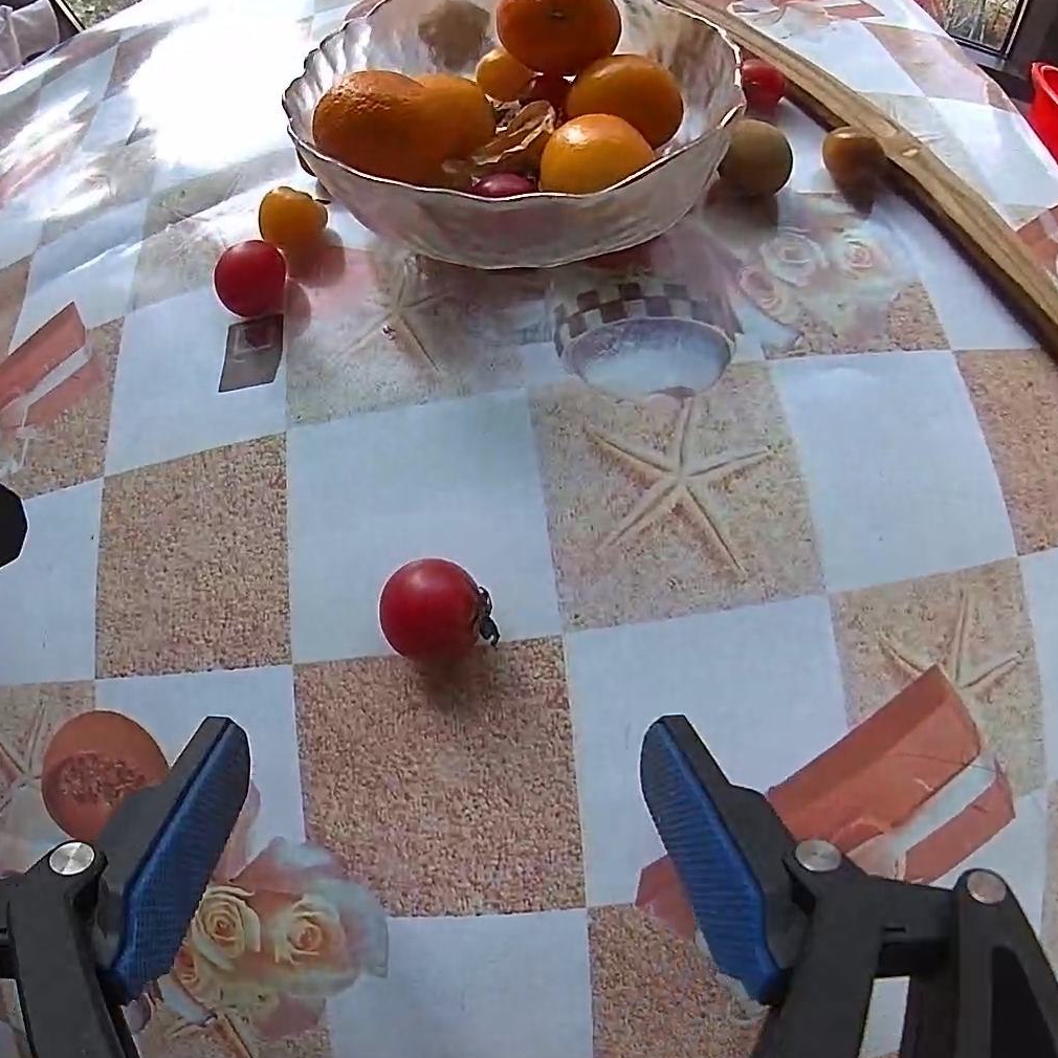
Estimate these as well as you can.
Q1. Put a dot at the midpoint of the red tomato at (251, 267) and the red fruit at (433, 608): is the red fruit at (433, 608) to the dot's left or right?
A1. Right.

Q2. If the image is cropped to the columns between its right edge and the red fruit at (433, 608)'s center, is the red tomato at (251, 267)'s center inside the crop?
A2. No.

